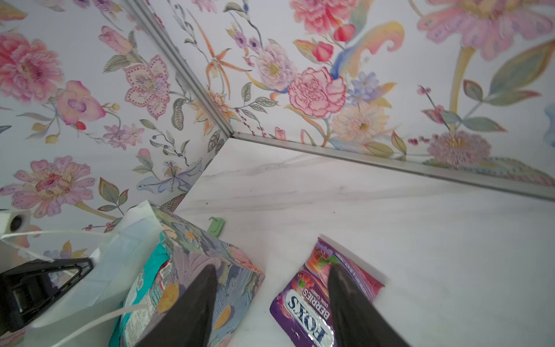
- TCP line-up move for the glossy purple berry-printed snack packet at x=299, y=308 (metres; count left and down as positive): -0.05, 0.28
- fingertip approach distance the glossy purple berry-printed snack packet at x=299, y=308 (metres): 0.14
